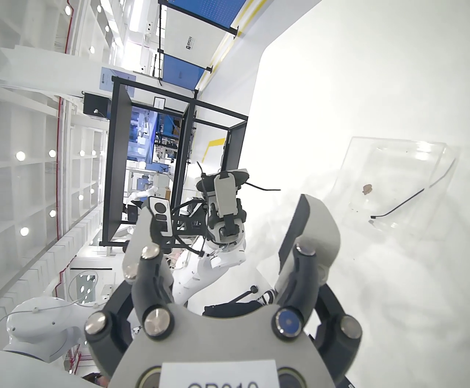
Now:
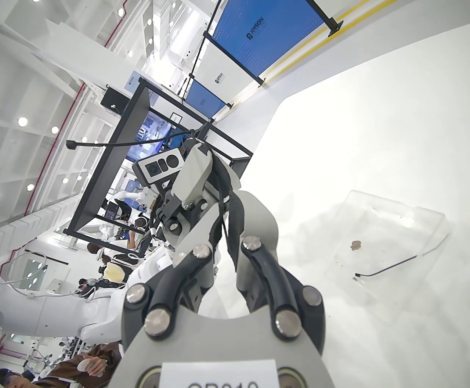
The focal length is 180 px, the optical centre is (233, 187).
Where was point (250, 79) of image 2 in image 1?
[223, 32]
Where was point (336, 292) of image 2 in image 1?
[355, 236]
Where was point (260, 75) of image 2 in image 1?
[232, 24]
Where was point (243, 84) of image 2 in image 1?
[217, 40]
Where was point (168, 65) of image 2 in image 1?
[133, 47]
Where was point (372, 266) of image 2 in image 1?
[385, 206]
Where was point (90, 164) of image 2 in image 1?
[96, 174]
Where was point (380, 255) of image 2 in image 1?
[391, 194]
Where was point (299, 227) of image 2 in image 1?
[309, 184]
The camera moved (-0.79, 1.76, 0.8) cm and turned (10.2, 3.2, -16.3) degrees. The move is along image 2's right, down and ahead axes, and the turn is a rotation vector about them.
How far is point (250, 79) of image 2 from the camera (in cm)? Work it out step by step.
Match in image 1: (223, 32)
Lens distortion: too large to triangulate
Depth by eye ≈ 268.7 cm
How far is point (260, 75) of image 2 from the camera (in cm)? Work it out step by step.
Match in image 1: (232, 24)
Lens distortion: too large to triangulate
Depth by eye ≈ 260.9 cm
